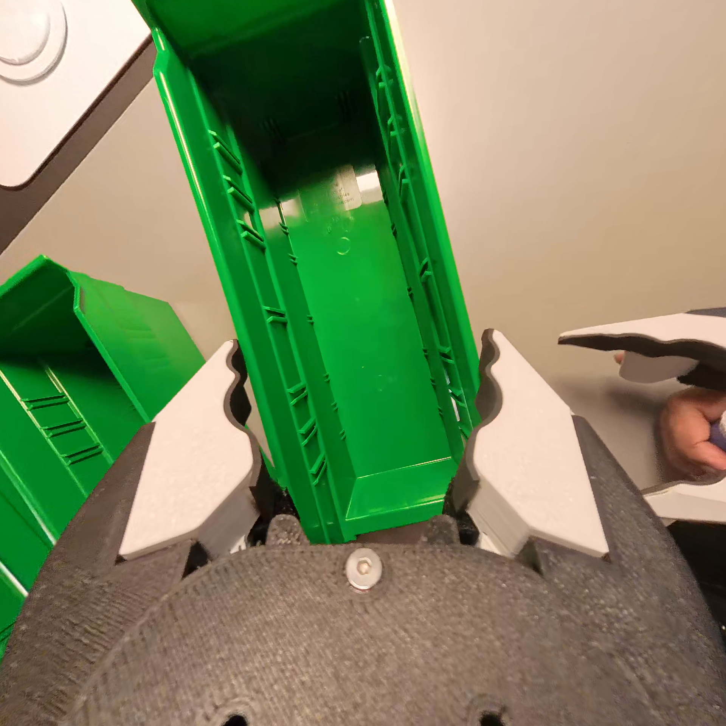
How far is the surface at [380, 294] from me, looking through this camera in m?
0.211 metres from the camera.

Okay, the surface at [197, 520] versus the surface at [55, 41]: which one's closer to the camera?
The nearer one is the surface at [197, 520].

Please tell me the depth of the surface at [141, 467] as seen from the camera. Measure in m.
0.072 metres from the camera.

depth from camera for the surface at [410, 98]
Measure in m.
Looks like 0.123 metres.

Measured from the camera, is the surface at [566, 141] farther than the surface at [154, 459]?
Yes.

